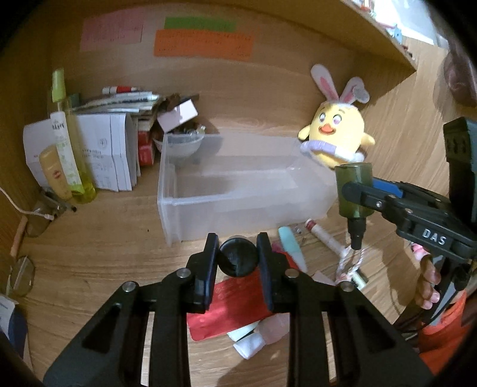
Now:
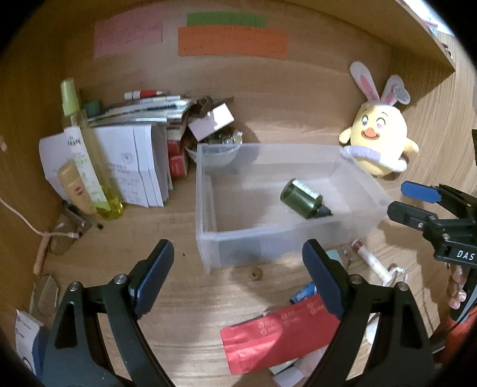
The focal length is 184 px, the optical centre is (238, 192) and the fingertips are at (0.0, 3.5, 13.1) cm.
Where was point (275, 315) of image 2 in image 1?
[231, 280]
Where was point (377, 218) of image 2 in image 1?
[331, 201]
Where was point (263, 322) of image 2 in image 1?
[220, 287]
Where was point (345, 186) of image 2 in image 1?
[301, 176]
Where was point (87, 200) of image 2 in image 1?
[63, 185]
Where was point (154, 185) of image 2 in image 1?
[124, 169]
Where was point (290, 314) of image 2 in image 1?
[245, 279]
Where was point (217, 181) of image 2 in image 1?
[180, 170]
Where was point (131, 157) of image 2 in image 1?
[106, 142]
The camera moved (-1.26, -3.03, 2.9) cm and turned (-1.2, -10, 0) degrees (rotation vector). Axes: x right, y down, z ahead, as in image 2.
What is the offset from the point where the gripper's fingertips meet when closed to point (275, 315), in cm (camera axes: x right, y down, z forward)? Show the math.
Same point in image 1: (231, 280)
Lens distortion: too large to triangulate
Estimated depth ≈ 14.0 cm
Right of the camera ≈ 3.5 cm
Down from the camera ≈ 11.4 cm
From the fingertips = (right, down, depth) − fingertips = (3.5, 11.4, 14.0) − (0.0, 3.5, 13.1) = (3.5, 7.9, 0.9) cm
If I closed now, would that point be between the fingertips? no
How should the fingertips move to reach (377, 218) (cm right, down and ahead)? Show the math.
Same point in image 1: (331, 201)
Lens distortion: too large to triangulate
Estimated depth ≈ 19.5 cm
Right of the camera ≈ 18.9 cm
Down from the camera ≈ 3.6 cm
From the fingertips = (right, down, depth) − fingertips = (18.9, 3.6, 19.5) − (0.0, 3.5, 13.1) = (18.9, 0.1, 6.4) cm
If I closed now, would that point be between the fingertips? no
